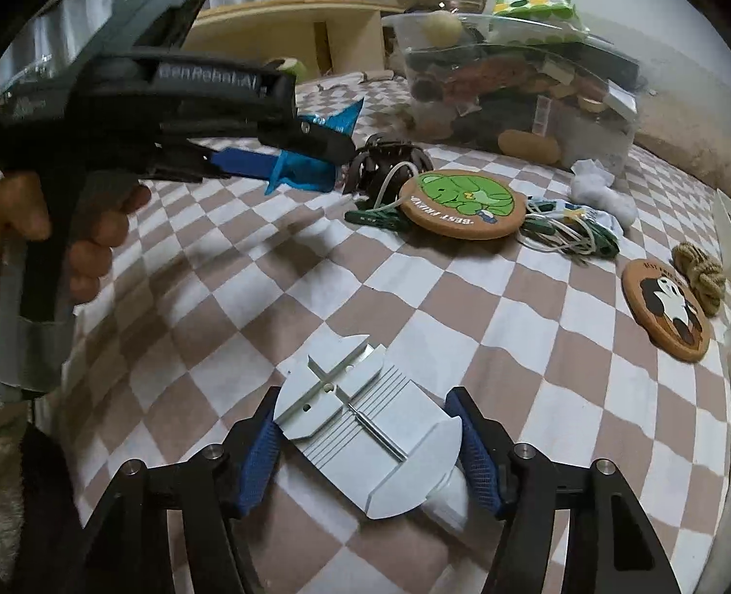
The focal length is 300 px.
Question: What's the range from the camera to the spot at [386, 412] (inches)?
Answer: 3.7 in

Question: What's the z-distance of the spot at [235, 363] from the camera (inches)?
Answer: 5.6 in

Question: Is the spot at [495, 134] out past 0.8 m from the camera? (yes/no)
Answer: no

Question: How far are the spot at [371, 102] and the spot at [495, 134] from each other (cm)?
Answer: 32.2 cm

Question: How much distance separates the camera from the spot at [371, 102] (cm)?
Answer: 54.4 cm

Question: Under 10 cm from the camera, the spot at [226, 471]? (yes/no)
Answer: yes

